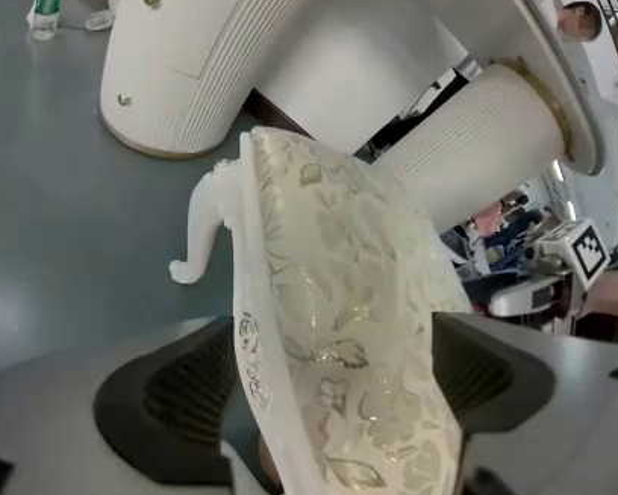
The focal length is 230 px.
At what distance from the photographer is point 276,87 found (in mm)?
748

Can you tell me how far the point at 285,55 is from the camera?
2.097 feet

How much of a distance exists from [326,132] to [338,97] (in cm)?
15.7

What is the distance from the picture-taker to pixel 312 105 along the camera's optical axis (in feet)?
2.54

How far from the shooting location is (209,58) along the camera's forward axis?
32.9 centimetres

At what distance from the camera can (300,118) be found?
83.4 centimetres

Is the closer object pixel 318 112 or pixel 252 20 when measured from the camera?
pixel 252 20

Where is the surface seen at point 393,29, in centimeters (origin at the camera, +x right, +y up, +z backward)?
(25.6, 68.6, -48.8)

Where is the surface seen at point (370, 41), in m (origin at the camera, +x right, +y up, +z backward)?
(0.189, 0.668, -0.539)

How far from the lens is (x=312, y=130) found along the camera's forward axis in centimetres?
86.3

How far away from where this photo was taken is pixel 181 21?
0.25 metres

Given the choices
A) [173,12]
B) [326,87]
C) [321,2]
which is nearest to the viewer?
[173,12]

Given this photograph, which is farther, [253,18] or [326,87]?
[326,87]

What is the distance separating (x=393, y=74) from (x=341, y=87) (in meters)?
0.19

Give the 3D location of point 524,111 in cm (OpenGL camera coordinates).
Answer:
(43.6, 25.7, -28.7)

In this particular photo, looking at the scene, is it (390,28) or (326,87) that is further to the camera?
(326,87)

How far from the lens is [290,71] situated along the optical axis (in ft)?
2.25

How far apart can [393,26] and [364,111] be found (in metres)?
0.32

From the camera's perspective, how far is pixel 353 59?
602 mm

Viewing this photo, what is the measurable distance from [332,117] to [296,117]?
154 millimetres

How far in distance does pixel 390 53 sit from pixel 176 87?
2.165 ft

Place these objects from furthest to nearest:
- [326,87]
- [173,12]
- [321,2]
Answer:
[326,87]
[321,2]
[173,12]

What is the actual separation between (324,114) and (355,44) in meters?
0.29
